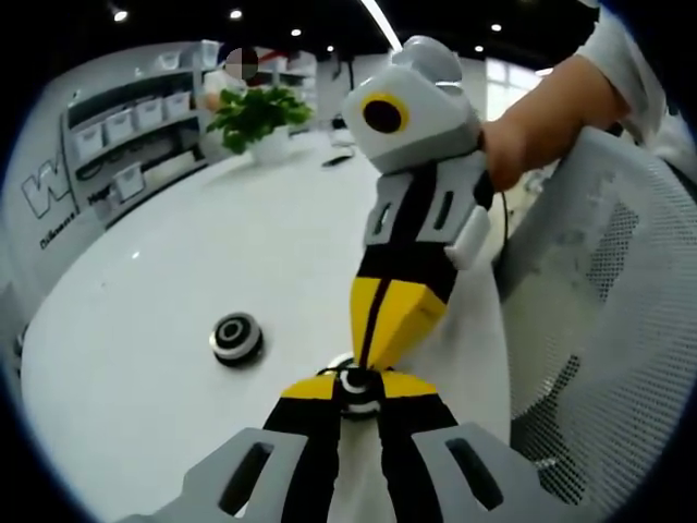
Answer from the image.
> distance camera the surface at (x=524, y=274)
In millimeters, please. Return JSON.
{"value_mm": 195}
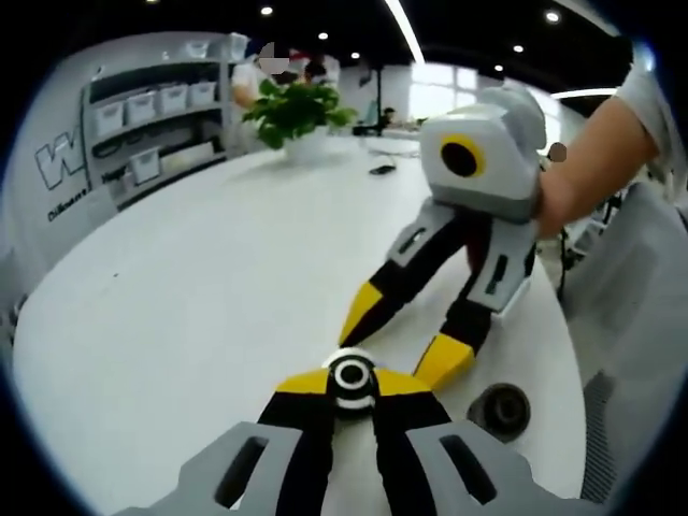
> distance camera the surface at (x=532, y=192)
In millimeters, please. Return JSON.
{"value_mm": 96}
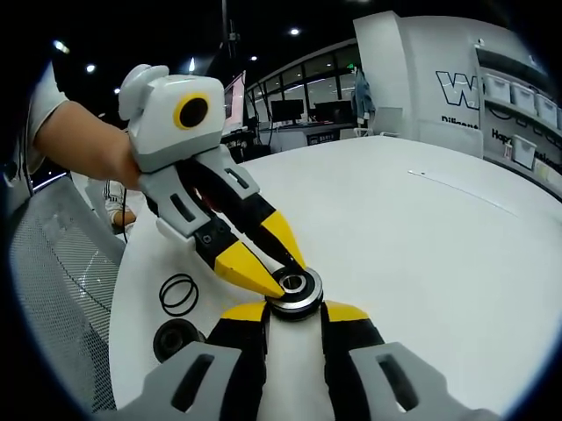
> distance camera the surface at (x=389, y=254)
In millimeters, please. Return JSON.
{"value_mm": 158}
